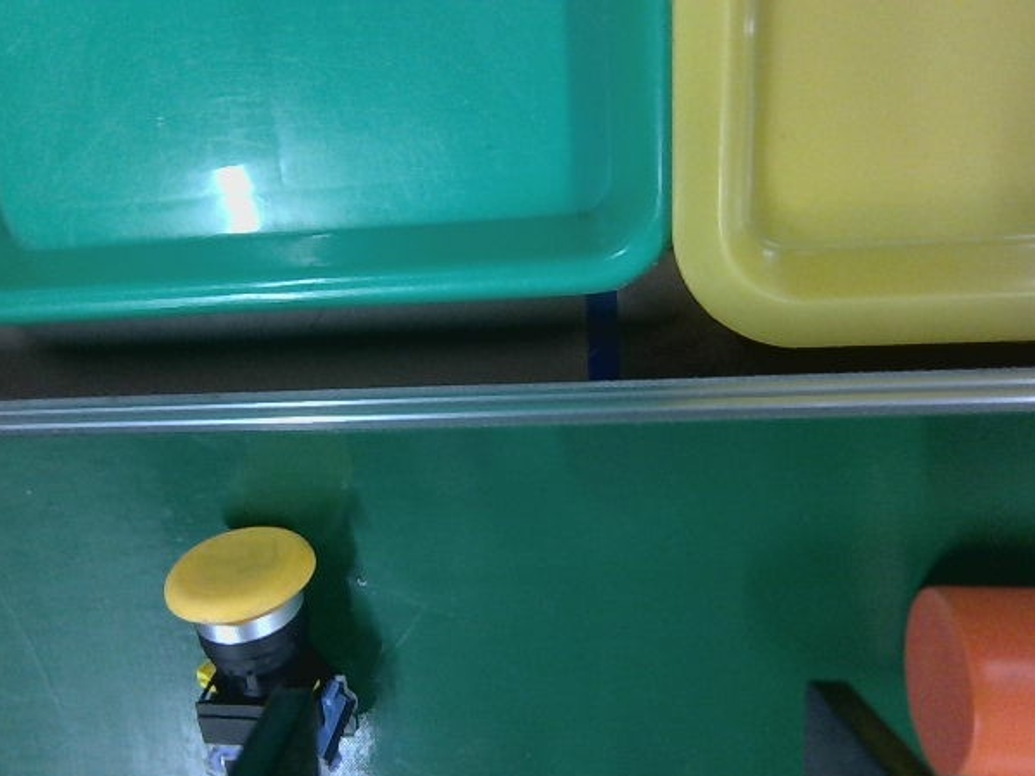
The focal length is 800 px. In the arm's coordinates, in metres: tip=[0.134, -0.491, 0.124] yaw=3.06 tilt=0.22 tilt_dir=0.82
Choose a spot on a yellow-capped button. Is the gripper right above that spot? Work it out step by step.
Yellow-capped button: pixel (241, 574)
Spot straight below the gripper: (570, 564)
Gap right in the picture ≈ -0.086 m
Gap up in the picture ≈ 0.002 m
Picture right, in the arm's axes = (cos(yaw), sin(yaw)) = (cos(3.06), sin(3.06)) = (-0.997, 0.082)
Picture up, in the arm's axes = (-sin(yaw), cos(yaw)) = (-0.082, -0.997)
Move = gap right × picture right + gap up × picture up = -0.086 × (-0.997, 0.082) + 0.002 × (-0.082, -0.997) = (0.086, -0.009) m
Goal = tip + move = (0.134, -0.491) + (0.086, -0.009) = (0.220, -0.500) m
Distance to move = √(0.086² + (-0.009)²) = 0.086 m
Lined up (within 0.02 m)? 0.086 ≥ 0.02, so no
